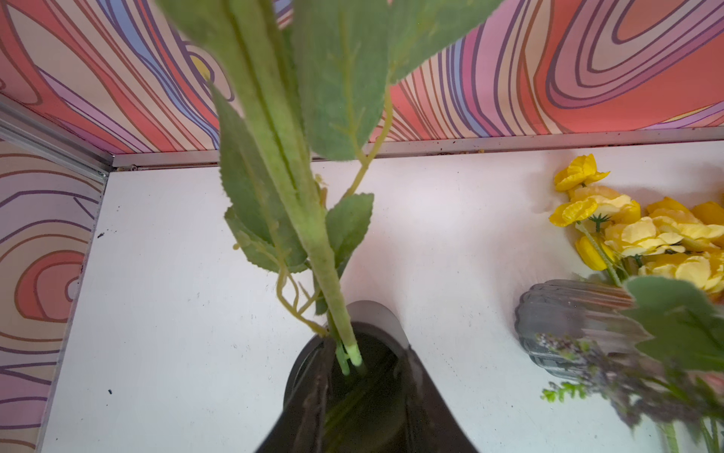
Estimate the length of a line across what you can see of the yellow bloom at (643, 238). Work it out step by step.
True span ≈ 3.9 cm
Edge pixels: (642, 218), (645, 254)
Span in pixels = √((645 - 642)² + (254 - 218)²) = 36 px
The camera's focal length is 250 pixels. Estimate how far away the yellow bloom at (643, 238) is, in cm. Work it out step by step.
Distance = focal length × true span / span in pixels = 250 × 3.9 / 36 = 27.1 cm
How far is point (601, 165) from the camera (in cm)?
38.2
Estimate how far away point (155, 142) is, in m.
0.40
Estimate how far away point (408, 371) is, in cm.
8.2
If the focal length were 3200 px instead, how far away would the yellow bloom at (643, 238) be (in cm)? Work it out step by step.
Distance = focal length × true span / span in pixels = 3200 × 3.9 / 36 = 346.7 cm
